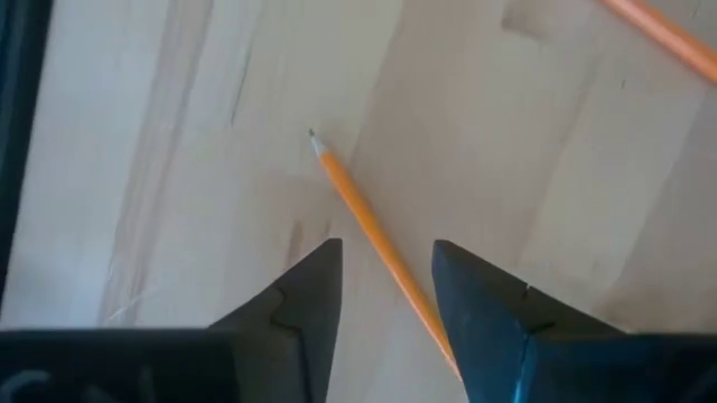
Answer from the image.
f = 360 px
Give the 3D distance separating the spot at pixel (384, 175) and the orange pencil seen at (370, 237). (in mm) Straight line: 31 mm.
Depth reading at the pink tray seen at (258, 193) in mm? This image doesn't seem to have a pink tray in it.
